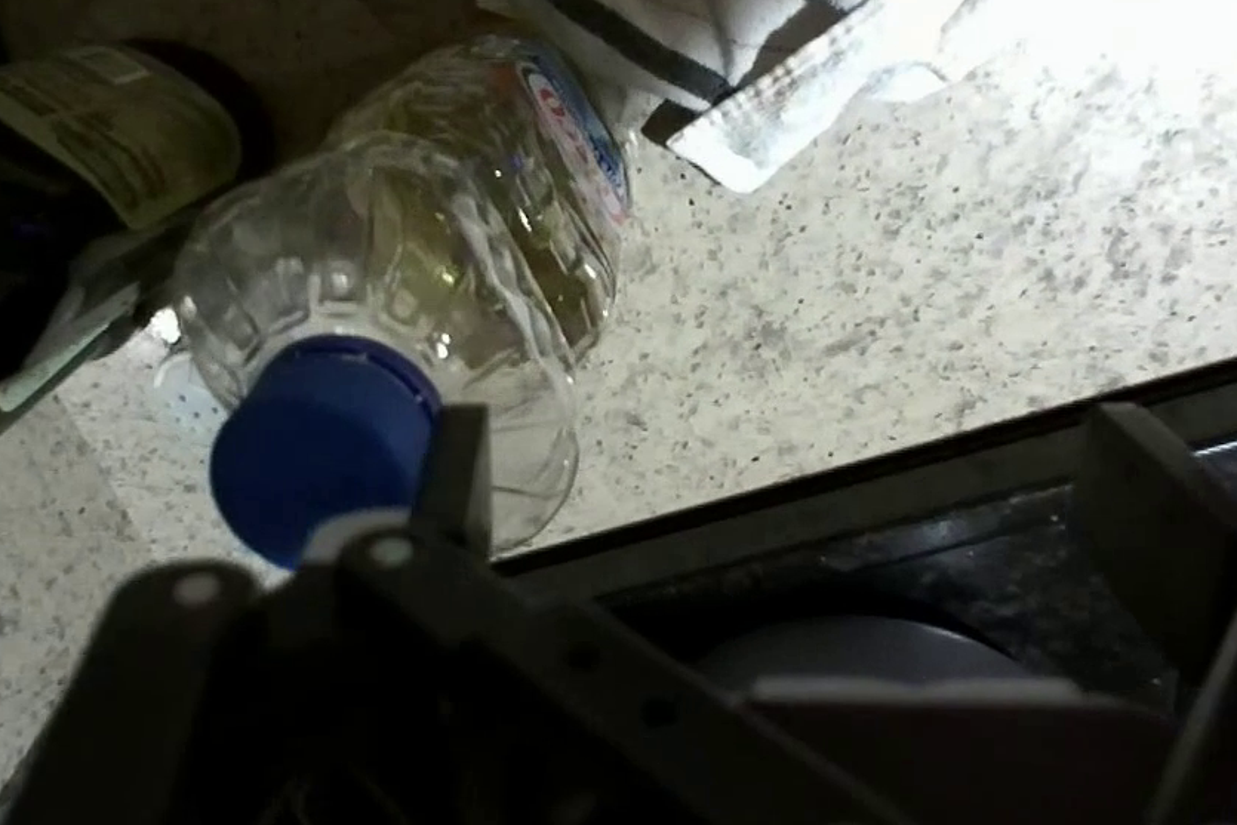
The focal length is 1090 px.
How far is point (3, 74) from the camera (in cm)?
34.2
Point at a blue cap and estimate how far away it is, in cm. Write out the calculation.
Location: (320, 446)
Endpoints: (253, 550), (398, 354)
Span in the image = √((398 − 253)² + (550 − 354)²) = 244 px
Physical span ≈ 4.5 cm
Distance from the camera = focal length × physical span ÷ span in the image = 1090 × 4.5 ÷ 244 = 20.1 cm
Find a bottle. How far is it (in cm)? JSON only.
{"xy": [393, 280], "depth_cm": 21.9}
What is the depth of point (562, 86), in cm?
38.9
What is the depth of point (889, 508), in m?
0.451
